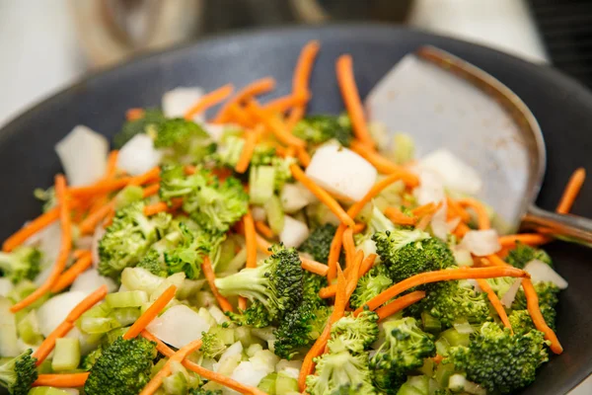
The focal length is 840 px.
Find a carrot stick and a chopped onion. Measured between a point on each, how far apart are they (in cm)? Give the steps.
Carrot stick: at (441, 276), depth: about 27.6 cm
Chopped onion: at (341, 172), depth: about 31.3 cm
Offset in the image plane: about 4.7 cm
Depth offset = 31.3 - 27.6 = 3.7 cm
Straight-line distance = sqrt(offset in the image plane^2 + depth offset^2) = sqrt(4.7^2 + 3.7^2) = 6.0 cm
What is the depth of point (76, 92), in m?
0.372
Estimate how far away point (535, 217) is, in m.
0.318
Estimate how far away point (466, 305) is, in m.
0.279
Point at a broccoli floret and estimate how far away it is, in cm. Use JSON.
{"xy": [268, 285], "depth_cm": 28.7}
